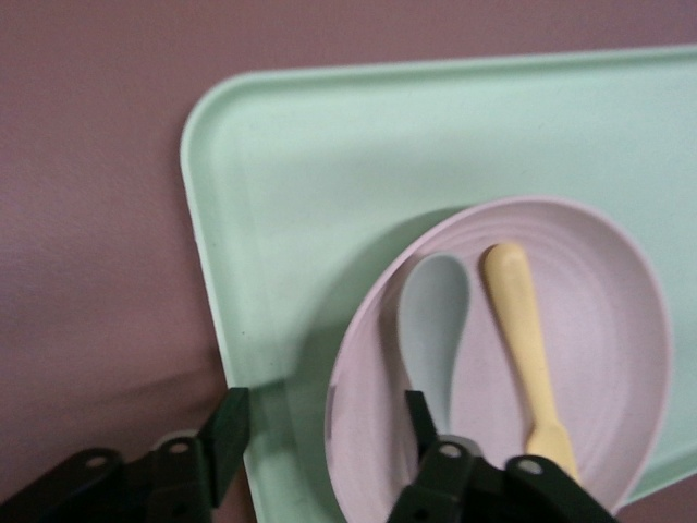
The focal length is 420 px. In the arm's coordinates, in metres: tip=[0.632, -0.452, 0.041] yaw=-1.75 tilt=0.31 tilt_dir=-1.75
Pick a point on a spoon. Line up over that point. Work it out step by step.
Spoon: pixel (433, 299)
Spot straight below the gripper: (307, 394)
Error right in the picture ≈ 0.055 m
Error up in the picture ≈ 0.045 m
Picture right, in the arm's axes = (cos(yaw), sin(yaw)) = (cos(-1.75), sin(-1.75)) = (-0.178, -0.984)
Picture up, in the arm's axes = (-sin(yaw), cos(yaw)) = (0.984, -0.178)
Move = error right · picture right + error up · picture up = 0.055 · (-0.178, -0.984) + 0.045 · (0.984, -0.178) = (0.034, -0.062) m
Goal = tip + move = (0.632, -0.452) + (0.034, -0.062) = (0.666, -0.514) m
Distance to move = √(0.034² + (-0.062)²) = 0.071 m
Lined up already (within 0.02 m)? 0.071 ≥ 0.02, so no
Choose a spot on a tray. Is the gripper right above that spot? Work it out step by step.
Tray: pixel (318, 169)
Spot straight below the gripper: (307, 394)
Error right in the picture ≈ 0.008 m
Error up in the picture ≈ 0.103 m
Picture right, in the arm's axes = (cos(yaw), sin(yaw)) = (cos(-1.75), sin(-1.75)) = (-0.178, -0.984)
Picture up, in the arm's axes = (-sin(yaw), cos(yaw)) = (0.984, -0.178)
Move = error right · picture right + error up · picture up = 0.008 · (-0.178, -0.984) + 0.103 · (0.984, -0.178) = (0.100, -0.026) m
Goal = tip + move = (0.632, -0.452) + (0.100, -0.026) = (0.732, -0.478) m
Distance to move = √(0.100² + (-0.026)²) = 0.103 m
Lined up (within 0.02 m)? 0.103 ≥ 0.02, so no
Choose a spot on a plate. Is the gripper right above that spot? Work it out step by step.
Plate: pixel (603, 316)
Spot straight below the gripper: (307, 394)
Error right in the picture ≈ 0.164 m
Error up in the picture ≈ 0.026 m
Picture right, in the arm's axes = (cos(yaw), sin(yaw)) = (cos(-1.75), sin(-1.75)) = (-0.178, -0.984)
Picture up, in the arm's axes = (-sin(yaw), cos(yaw)) = (0.984, -0.178)
Move = error right · picture right + error up · picture up = 0.164 · (-0.178, -0.984) + 0.026 · (0.984, -0.178) = (-0.004, -0.166) m
Goal = tip + move = (0.632, -0.452) + (-0.004, -0.166) = (0.628, -0.618) m
Distance to move = √((-0.004)² + (-0.166)²) = 0.166 m
Lined up (within 0.02 m)? 0.166 ≥ 0.02, so no
